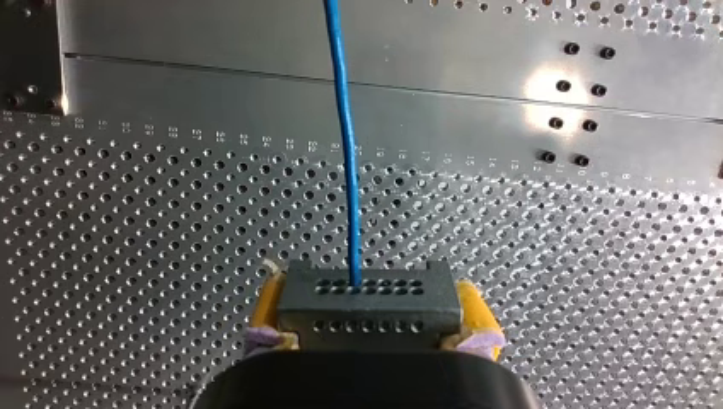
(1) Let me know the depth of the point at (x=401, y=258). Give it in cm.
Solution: Approximately 48.2 centimeters.
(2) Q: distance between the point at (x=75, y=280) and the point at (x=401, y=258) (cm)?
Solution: Approximately 30.6 centimeters.
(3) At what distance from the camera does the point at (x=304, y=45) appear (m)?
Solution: Approximately 0.421 meters.
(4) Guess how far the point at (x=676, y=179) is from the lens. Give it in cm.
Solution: Approximately 46.0 centimeters.
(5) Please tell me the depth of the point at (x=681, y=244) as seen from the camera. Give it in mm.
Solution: Approximately 480 millimeters.
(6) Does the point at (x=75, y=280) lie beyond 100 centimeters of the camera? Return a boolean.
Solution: False
